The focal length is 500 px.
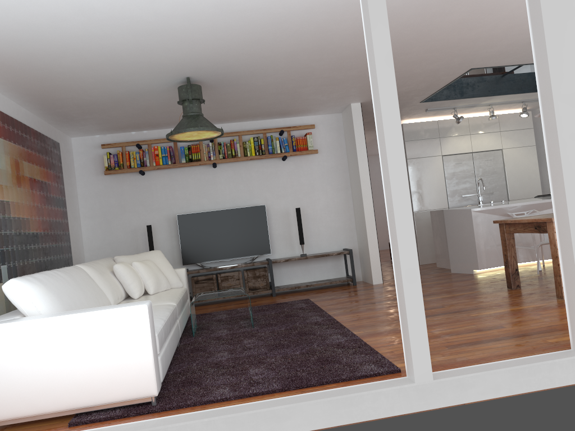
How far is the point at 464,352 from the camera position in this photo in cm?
321

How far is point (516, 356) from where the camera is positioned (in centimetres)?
299

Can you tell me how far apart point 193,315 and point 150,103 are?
2.46 metres

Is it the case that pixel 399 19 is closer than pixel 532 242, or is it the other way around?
pixel 399 19

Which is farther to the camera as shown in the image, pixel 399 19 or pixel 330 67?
pixel 330 67

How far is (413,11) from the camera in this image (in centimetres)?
393

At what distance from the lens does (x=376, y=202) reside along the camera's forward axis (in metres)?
13.2

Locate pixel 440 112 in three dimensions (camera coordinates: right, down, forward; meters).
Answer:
(2.55, -1.71, 8.29)

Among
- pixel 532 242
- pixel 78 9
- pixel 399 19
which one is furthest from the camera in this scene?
pixel 532 242

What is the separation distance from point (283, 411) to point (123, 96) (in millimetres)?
4049

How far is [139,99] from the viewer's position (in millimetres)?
5422

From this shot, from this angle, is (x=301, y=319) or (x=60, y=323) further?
(x=301, y=319)

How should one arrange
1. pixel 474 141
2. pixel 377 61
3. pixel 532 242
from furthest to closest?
pixel 474 141, pixel 532 242, pixel 377 61

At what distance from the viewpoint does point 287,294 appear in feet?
22.4

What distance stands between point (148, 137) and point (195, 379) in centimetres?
455

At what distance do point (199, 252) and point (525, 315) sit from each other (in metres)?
4.25

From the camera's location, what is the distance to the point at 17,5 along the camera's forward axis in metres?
3.10

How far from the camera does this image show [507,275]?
17.2 ft

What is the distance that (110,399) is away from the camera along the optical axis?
2795 mm

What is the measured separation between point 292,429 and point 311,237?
16.6ft

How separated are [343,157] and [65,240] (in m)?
3.94

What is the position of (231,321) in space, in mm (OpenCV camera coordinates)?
(-586, 1106, 5175)

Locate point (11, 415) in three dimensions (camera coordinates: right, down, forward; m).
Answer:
(-1.51, 1.09, 2.72)
